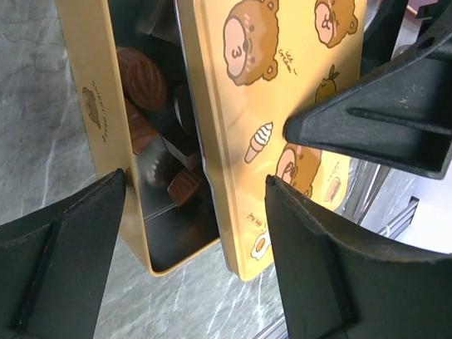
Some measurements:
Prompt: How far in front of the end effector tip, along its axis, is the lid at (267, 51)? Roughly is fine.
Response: About 5 centimeters

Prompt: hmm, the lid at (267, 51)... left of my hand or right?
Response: Right

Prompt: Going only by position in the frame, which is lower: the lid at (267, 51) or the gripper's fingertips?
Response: The gripper's fingertips

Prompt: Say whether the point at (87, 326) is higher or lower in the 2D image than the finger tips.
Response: Lower

